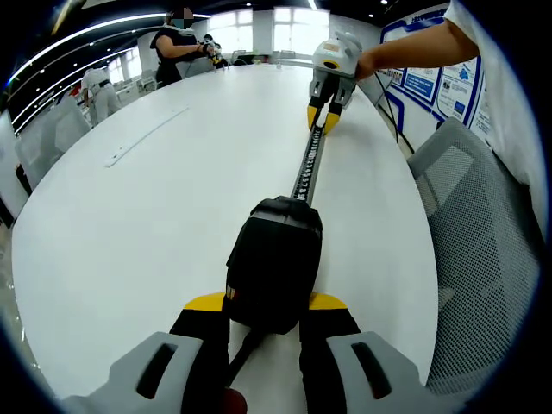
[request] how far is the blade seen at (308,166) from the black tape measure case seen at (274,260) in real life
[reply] The distance is about 7.5 inches.
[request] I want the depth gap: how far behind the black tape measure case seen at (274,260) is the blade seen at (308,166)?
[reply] It's 6.5 inches deeper.
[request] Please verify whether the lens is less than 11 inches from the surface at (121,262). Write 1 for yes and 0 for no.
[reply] 1
